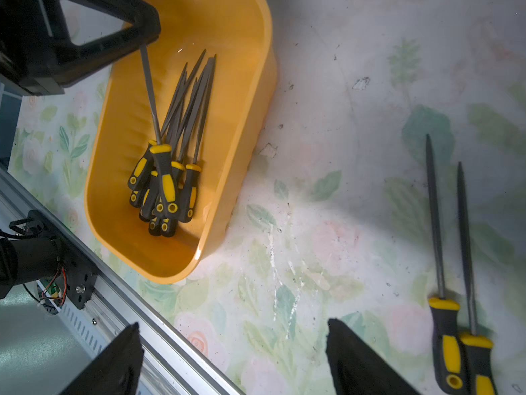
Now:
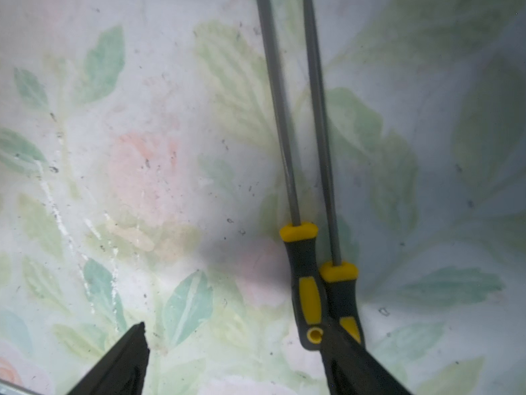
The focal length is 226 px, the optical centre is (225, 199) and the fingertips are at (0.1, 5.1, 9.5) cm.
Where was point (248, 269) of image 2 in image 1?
[397, 320]
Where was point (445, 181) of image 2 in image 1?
out of view
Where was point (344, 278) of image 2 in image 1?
[481, 346]
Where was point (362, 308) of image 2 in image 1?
[496, 377]
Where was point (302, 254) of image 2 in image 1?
[446, 319]
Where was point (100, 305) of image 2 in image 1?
[280, 316]
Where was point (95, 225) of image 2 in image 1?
[294, 266]
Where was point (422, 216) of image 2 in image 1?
out of view
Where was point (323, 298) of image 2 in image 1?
[462, 355]
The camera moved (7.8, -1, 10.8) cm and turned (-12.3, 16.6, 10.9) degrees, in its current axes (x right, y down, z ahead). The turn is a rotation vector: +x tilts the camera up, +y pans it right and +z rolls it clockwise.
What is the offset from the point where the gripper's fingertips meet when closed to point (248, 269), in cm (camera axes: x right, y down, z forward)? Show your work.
Match in image 1: (397, 320)
Lens distortion: small
Corrected for the turn = (397, 320) rotated by (12.3, -16.6, -10.9) degrees = (314, 229)
Parallax in x = 314 - 248 = 66 px
Pixels from centre = 314 - 225 = 89 px
Depth = (focal length * move right - pixels from centre * move ahead) / parallax = (226 * 7.8 - 89 * 10.8) / 66 = (1762.8 - 961.2) / 66 = 801.6 / 66 = 12.1 cm
Right of the camera ≈ 1.2 cm
Down from the camera ≈ 3.5 cm
From the fingertips = (right, down, depth) - fingertips = (1.2, 3.5, 12.1) - (0.1, 5.1, 9.5) = (1.1, -1.6, 2.6) cm
Is that point where the fingertips would close? no
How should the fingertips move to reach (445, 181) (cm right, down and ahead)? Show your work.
Match in image 1: out of view, so can't triangulate
Depth by eye ≈ 10.0 cm
Right of the camera = (x - centre x) * depth / focal length = (445 - 225) * 10.0 / 226 = 9.7 cm
Down from the camera = (y - centre y) * depth / focal length = (181 - 199) * 10.0 / 226 = -0.8 cm
From the fingertips = (right, down, depth) - fingertips = (9.7, -0.8, 10.0) - (0.1, 5.1, 9.5) = (9.6, -5.9, 0.5) cm
Is that point where the fingertips would close? no
